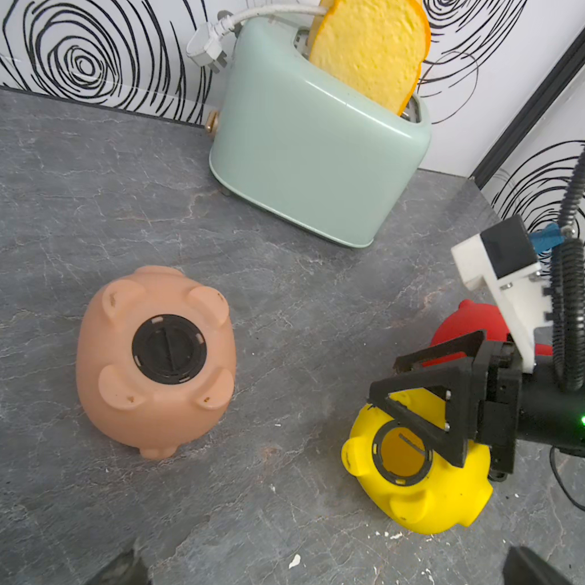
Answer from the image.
Would a person facing the camera need to reach to their right to get the fitted plug? Yes
Would rotating the camera to the right push the fitted plug further from the centre of view? Yes
To tow the yellow piggy bank closer to the centre of the photo, which side of it should the rope be tied to, right or left? Left
